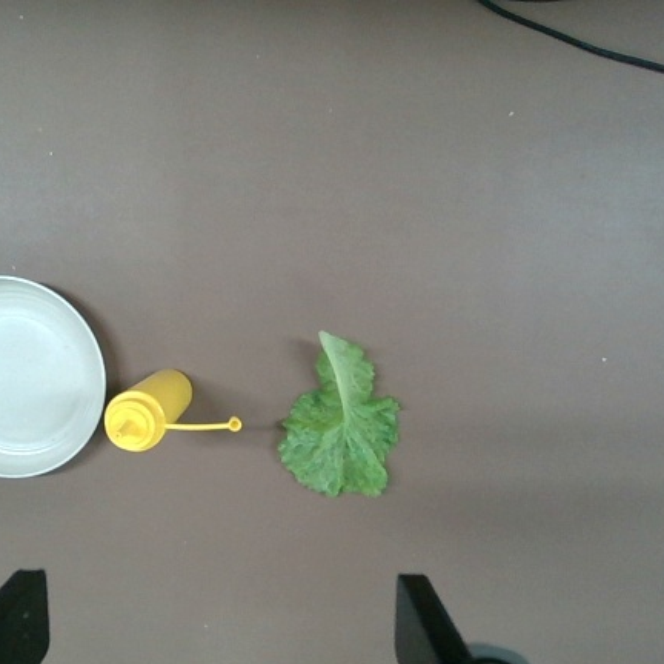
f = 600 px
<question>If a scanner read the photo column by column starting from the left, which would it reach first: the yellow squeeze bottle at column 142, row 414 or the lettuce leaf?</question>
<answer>The yellow squeeze bottle</answer>
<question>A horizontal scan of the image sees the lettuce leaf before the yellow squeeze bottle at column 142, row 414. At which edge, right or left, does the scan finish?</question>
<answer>Left</answer>
